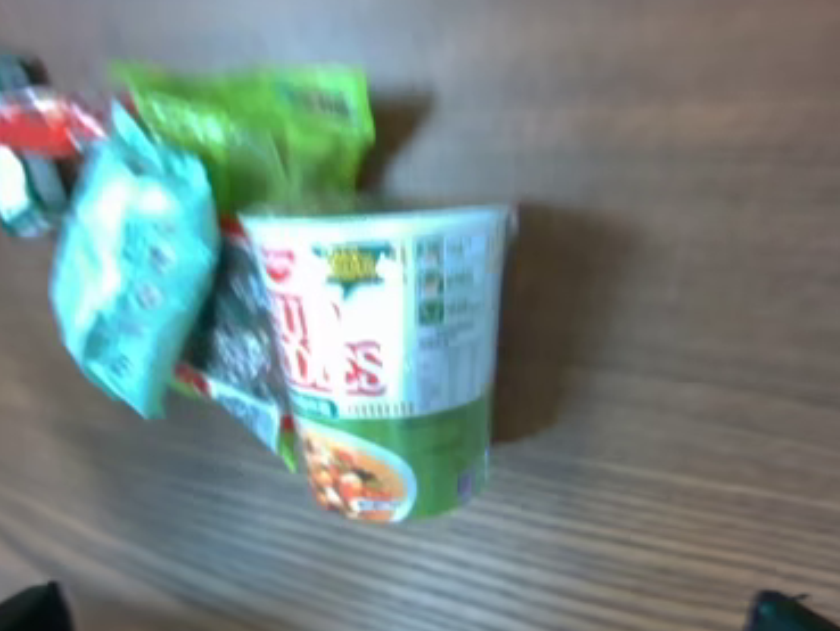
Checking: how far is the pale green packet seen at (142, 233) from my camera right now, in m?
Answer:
Around 0.320 m.
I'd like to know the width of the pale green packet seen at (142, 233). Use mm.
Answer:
Looks like 74 mm.
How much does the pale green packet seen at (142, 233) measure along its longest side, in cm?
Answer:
10.8 cm or so.
